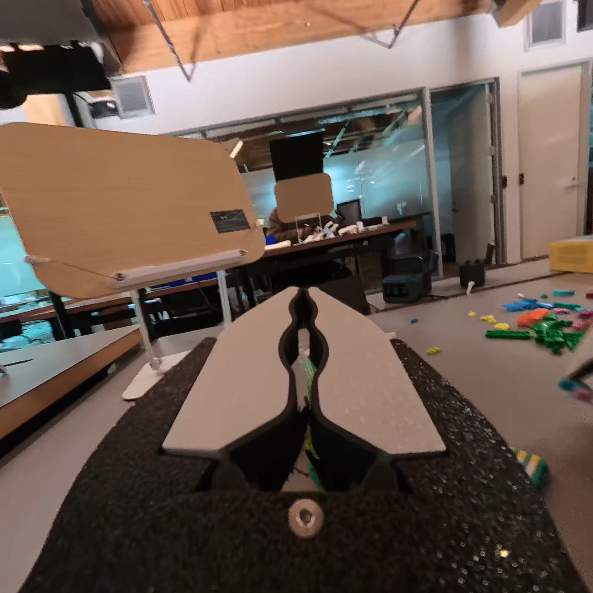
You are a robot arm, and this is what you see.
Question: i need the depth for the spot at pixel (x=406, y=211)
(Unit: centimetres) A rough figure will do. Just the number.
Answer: 418

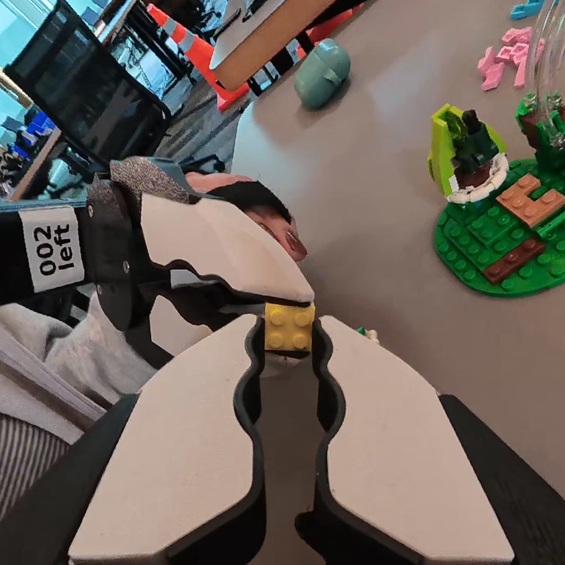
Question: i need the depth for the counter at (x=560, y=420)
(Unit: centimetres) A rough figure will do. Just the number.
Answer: 14

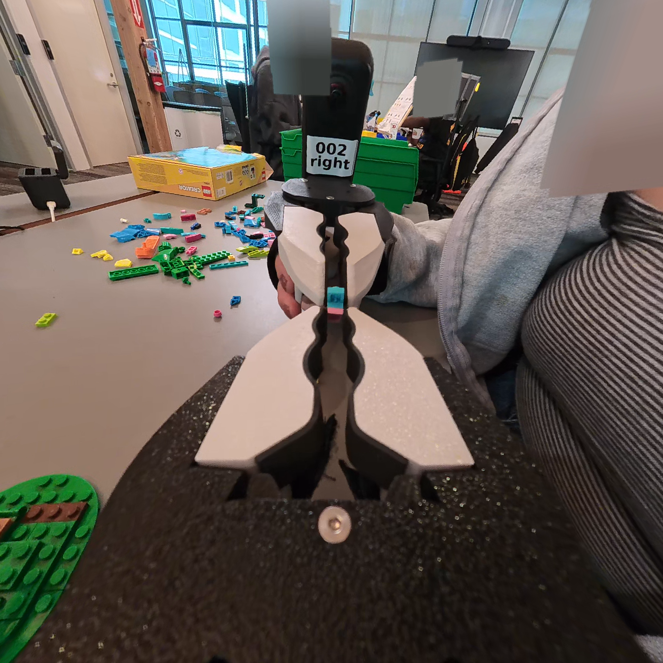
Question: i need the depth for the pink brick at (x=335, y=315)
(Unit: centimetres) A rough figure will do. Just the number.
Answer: 14

